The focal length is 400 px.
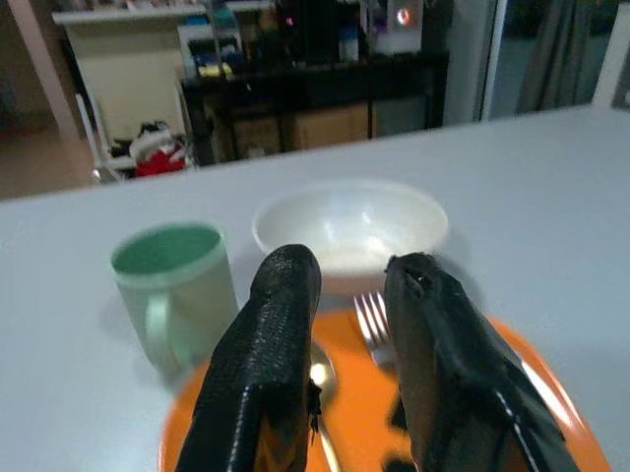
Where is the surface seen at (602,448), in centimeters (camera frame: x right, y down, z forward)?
(15.2, 11.1, 21.3)

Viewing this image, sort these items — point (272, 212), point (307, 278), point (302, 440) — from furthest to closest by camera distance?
point (272, 212) → point (307, 278) → point (302, 440)

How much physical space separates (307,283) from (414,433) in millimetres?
35

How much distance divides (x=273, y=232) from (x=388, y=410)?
172 mm

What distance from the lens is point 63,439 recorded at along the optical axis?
0.787 ft

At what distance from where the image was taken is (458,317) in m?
0.068

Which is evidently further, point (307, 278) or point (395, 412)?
point (395, 412)

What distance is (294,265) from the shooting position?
0.286 feet

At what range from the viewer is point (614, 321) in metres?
0.292

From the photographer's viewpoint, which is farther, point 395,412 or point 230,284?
point 230,284

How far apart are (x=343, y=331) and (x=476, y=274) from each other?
14.0 centimetres

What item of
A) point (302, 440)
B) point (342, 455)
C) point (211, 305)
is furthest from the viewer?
point (211, 305)

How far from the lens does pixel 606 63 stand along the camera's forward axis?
2.659 ft

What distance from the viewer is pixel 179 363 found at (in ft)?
0.879

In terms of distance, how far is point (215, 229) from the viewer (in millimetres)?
292

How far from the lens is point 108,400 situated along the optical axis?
262mm

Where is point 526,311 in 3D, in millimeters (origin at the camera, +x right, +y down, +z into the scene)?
(160, 55, 307)

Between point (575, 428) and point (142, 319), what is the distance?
0.254 metres

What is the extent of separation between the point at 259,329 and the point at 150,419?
0.742ft

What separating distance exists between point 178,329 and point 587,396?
0.253 m

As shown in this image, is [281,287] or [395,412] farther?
[395,412]

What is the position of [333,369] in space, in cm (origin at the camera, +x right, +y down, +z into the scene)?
(1.0, 8.6, 26.6)

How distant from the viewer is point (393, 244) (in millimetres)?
361
